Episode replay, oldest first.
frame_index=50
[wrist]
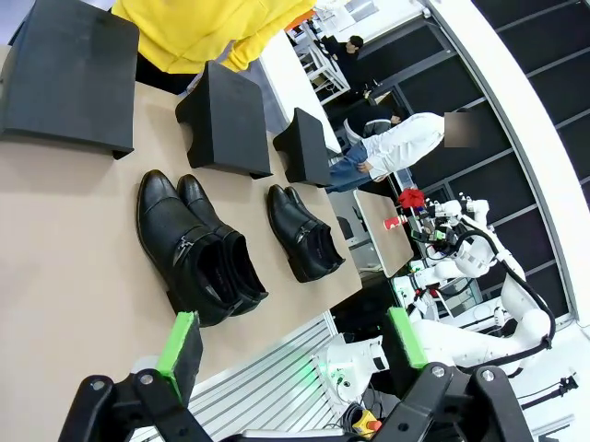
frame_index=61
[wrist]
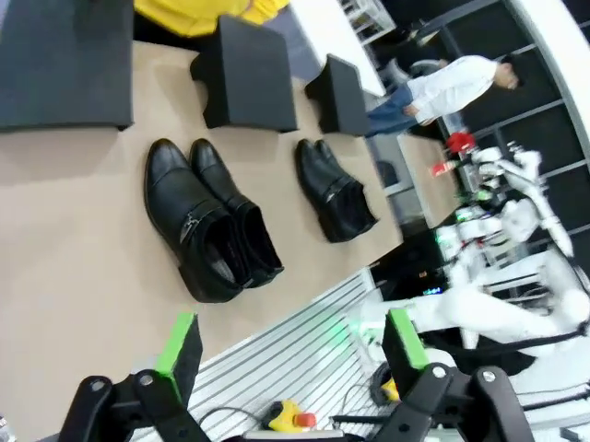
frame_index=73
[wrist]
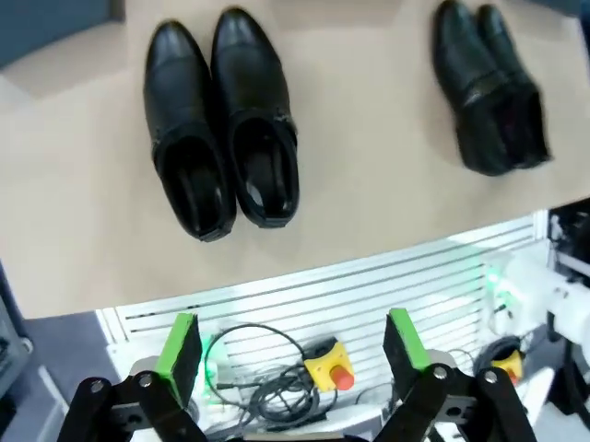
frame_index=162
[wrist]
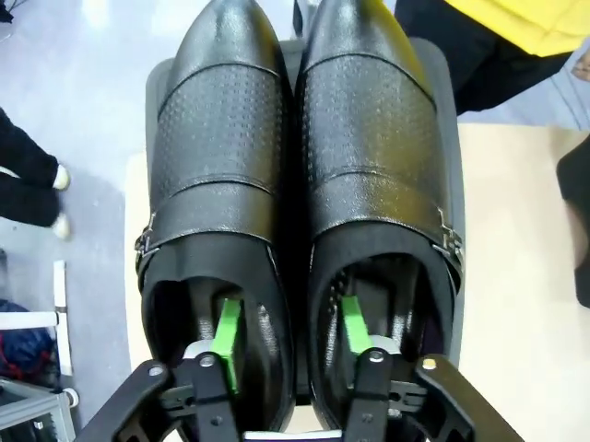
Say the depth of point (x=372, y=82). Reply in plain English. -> I'd say 0.148 m.
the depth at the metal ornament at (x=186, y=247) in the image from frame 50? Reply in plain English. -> About 0.465 m from the camera.
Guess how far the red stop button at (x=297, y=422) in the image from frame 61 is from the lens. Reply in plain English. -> Maybe 0.642 m.
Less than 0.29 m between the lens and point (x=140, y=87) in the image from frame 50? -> no
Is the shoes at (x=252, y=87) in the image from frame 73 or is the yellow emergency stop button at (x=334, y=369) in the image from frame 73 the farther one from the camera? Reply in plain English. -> The yellow emergency stop button is further.
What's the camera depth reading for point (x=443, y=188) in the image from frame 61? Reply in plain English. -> Looks like 2.335 m.
